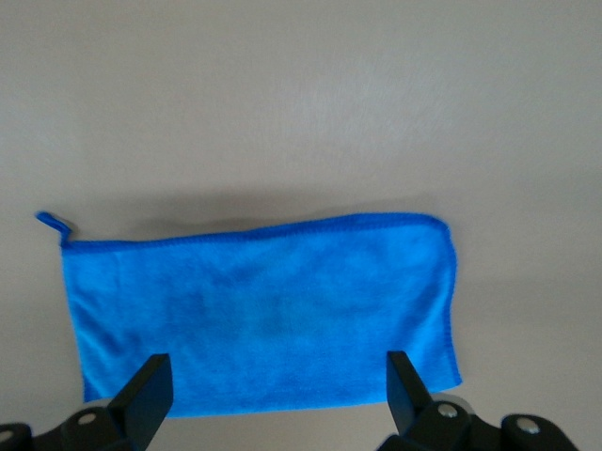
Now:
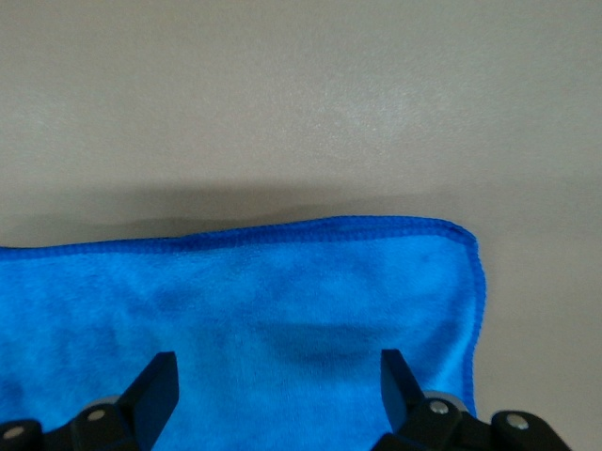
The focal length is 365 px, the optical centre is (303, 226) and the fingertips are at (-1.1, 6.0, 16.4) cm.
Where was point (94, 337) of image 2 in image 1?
[189, 301]
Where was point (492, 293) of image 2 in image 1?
[462, 263]
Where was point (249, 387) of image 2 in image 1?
[295, 333]
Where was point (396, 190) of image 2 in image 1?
[394, 194]
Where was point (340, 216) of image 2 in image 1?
[357, 213]
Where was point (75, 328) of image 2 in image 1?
[177, 295]
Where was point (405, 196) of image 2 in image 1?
[401, 198]
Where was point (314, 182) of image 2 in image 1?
[338, 189]
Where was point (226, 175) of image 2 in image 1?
[278, 187]
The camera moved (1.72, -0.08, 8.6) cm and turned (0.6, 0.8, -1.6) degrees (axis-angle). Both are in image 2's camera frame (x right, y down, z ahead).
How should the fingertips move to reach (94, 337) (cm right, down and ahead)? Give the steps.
In image 1: (189, 301)
Lens distortion: small
Corrected for the turn = (189, 301) rotated by (-0.6, -0.8, 1.6) degrees = (181, 302)
Parallax in x = 181 - 94 = 87 px
Pixels from centre = 181 - 303 = -122 px
Depth = (focal length × move right - pixels from centre × move ahead) / parallax = (365 × 1.72 - (-122) × 8.6) / 87 = (627.8 - (-1049.2)) / 87 = 1677 / 87 = 19.3 cm
Right of the camera ≈ -11.2 cm
Down from the camera ≈ 5.9 cm
Offset = (right, down, depth) - fingertips = (-11.2, 5.9, 19.3) - (-1.1, 6.0, 16.4) = (-10.1, -0.1, 2.9) cm
Would closing now pinch that exact spot? no
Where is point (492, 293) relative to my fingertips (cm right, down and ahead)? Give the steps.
In image 1: (462, 263)
Lens distortion: small
Corrected for the turn = (462, 263) rotated by (-0.6, -0.8, 1.6) degrees = (455, 271)
Parallax in x = 455 - 492 = -37 px
Pixels from centre = 455 - 303 = 152 px
Depth = (focal length × move right - pixels from centre × move ahead) / parallax = (365 × 1.72 - 152 × 8.6) / (-37) = (627.8 - 1307.2) / (-37) = -679.4 / (-37) = 18.4 cm
Right of the camera = (x - centre x) × depth / focal length = (492 - 303) × 18.4 / 365 = 9.5 cm
Down from the camera = (y - centre y) × depth / focal length = (293 - 226) × 18.4 / 365 = 3.4 cm
Offset = (right, down, depth) - fingertips = (9.5, 3.4, 18.4) - (-1.1, 6.0, 16.4) = (10.6, -2.6, 2.0) cm
Would closing now pinch that exact spot? no
